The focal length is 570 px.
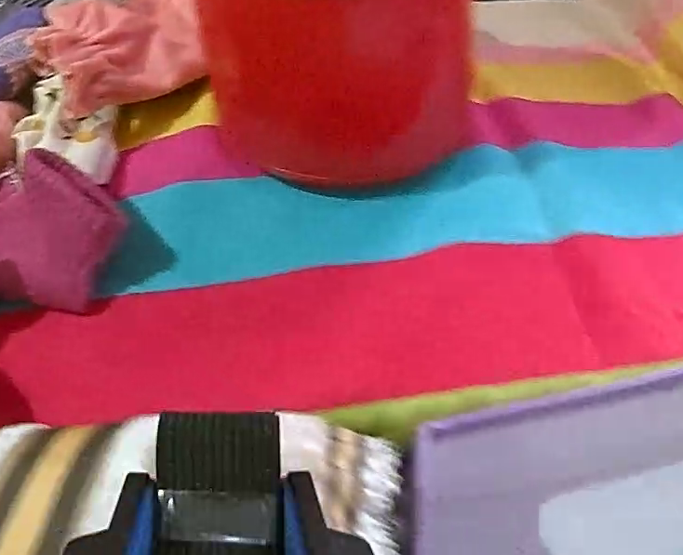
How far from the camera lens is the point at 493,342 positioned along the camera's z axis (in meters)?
0.223

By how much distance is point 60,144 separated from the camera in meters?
0.274

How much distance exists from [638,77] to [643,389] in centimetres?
23.2

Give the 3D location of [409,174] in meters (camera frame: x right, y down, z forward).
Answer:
(0.033, -0.049, 0.271)

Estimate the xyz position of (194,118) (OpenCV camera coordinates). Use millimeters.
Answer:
(-81, -92, 312)

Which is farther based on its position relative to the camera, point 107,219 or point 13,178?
point 13,178

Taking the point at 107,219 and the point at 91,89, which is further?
the point at 91,89

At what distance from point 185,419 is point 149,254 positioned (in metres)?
0.158

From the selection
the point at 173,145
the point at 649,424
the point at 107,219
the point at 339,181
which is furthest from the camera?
the point at 173,145

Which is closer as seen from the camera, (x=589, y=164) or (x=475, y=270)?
(x=475, y=270)

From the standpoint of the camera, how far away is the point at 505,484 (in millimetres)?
183

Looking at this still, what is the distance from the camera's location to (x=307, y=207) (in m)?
0.270

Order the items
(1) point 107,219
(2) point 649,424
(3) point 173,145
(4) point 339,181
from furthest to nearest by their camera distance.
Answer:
1. (3) point 173,145
2. (4) point 339,181
3. (1) point 107,219
4. (2) point 649,424

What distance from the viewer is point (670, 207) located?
0.268 meters

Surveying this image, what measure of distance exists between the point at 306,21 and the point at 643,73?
0.841 feet

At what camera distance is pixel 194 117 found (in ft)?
1.029

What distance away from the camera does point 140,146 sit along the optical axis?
0.305 metres

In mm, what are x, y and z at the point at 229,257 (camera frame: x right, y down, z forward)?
(-50, -9, 253)

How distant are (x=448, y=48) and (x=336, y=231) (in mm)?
97

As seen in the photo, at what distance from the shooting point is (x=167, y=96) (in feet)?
1.075

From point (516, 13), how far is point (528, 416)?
31.7 cm

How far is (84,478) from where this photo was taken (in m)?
0.134

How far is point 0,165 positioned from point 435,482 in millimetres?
276
